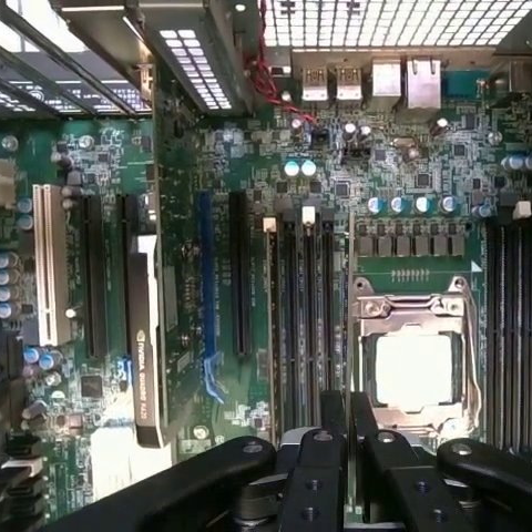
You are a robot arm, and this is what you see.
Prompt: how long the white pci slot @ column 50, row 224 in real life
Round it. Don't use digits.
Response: three inches

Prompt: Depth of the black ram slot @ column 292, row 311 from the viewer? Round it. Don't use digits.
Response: ten inches

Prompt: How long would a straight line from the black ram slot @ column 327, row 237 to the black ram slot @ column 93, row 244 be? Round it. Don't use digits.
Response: five inches

